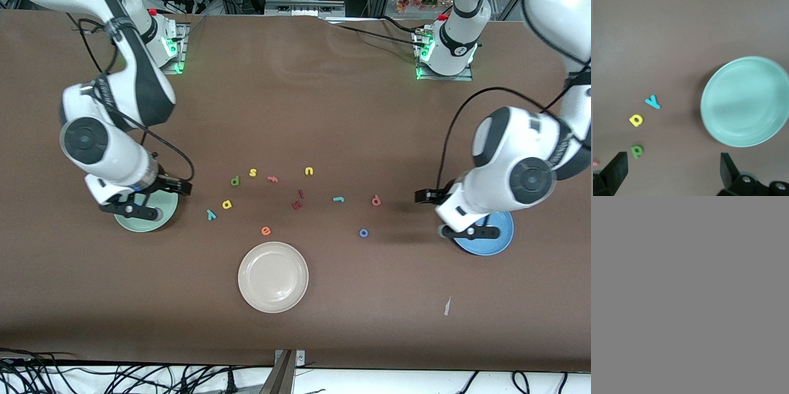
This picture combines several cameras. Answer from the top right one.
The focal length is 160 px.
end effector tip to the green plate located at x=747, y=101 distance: 248 mm
